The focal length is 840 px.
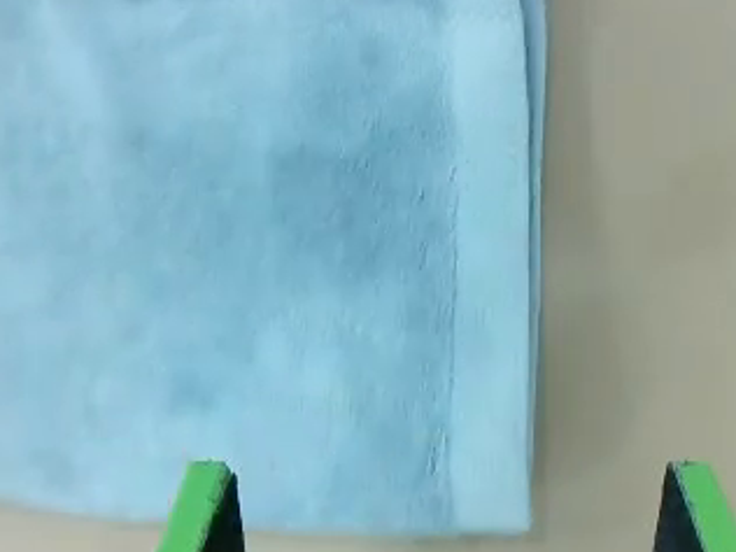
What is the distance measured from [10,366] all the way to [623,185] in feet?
0.618

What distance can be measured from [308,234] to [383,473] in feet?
0.233

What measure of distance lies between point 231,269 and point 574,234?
3.64 inches

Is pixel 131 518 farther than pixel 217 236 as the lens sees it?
Yes

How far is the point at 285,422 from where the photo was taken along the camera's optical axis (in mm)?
237

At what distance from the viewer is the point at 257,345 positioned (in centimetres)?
23.3

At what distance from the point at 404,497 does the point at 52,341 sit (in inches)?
4.49

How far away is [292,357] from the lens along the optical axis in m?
0.232

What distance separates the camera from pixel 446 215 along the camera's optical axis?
217mm

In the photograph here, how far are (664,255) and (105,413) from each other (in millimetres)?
167

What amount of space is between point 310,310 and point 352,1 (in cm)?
8.3

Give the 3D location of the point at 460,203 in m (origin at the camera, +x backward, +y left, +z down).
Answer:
(-0.216, -0.024, -0.019)

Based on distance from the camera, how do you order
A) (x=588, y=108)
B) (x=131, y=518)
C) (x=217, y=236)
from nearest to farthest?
1. (x=588, y=108)
2. (x=217, y=236)
3. (x=131, y=518)

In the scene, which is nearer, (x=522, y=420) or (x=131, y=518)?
(x=522, y=420)

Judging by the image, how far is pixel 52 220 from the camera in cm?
23.5

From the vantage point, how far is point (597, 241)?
214 millimetres

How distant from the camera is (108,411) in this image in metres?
0.245

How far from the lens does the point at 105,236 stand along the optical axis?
23.3 cm

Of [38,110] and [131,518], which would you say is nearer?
[38,110]

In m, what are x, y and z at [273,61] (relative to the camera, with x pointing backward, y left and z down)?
(-0.216, 0.025, -0.056)

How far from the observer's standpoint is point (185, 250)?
0.230 meters

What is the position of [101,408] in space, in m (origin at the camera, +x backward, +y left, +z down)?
(-0.245, 0.081, 0.040)

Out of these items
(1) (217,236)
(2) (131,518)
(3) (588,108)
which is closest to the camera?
(3) (588,108)
